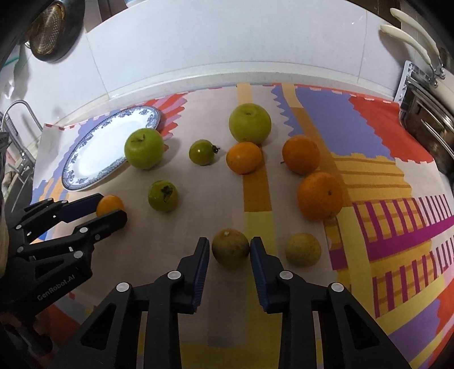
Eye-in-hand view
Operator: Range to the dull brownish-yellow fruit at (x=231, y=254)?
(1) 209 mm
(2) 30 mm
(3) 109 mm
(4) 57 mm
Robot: (3)
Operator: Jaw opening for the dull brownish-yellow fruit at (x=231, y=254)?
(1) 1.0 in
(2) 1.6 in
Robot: (1)
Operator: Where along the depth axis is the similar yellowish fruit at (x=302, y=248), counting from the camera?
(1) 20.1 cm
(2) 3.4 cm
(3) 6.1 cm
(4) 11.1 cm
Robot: (4)
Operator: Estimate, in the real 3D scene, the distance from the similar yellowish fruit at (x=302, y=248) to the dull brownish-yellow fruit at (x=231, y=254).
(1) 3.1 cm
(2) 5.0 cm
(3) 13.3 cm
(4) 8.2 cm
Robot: (2)
